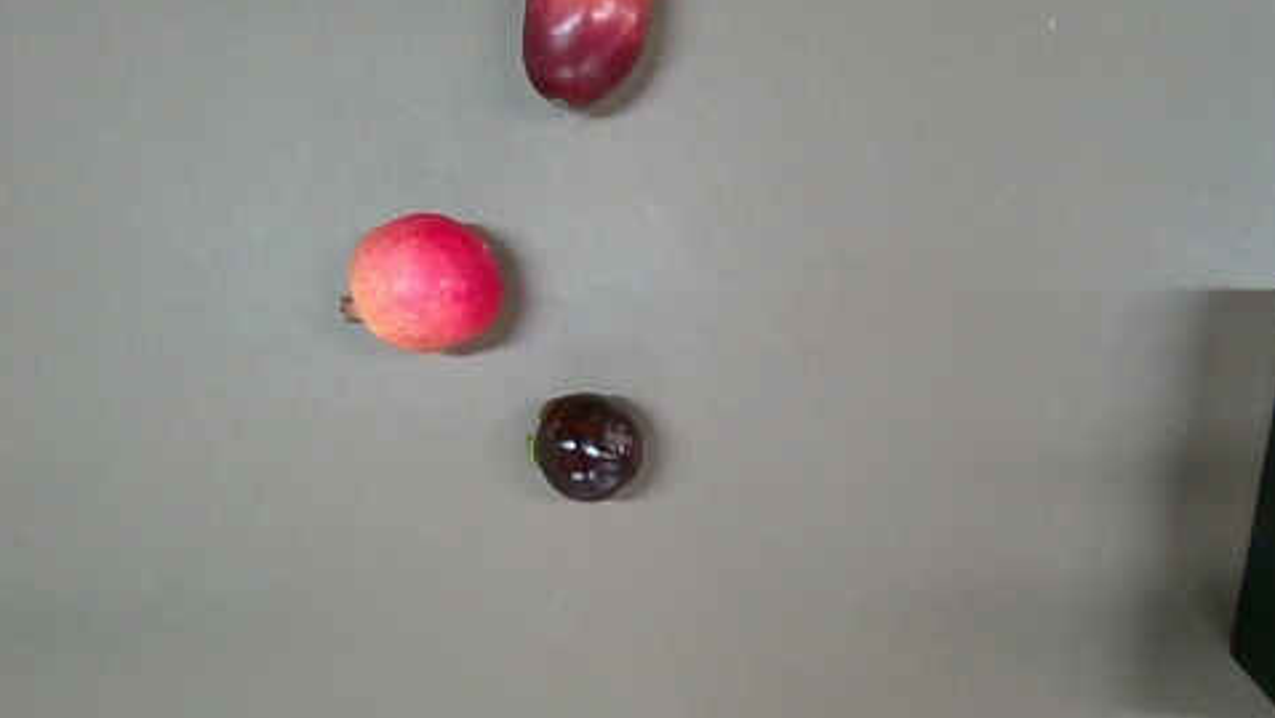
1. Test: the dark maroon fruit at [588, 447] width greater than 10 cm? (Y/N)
N
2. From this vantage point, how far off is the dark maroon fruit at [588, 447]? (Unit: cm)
around 56.2 cm
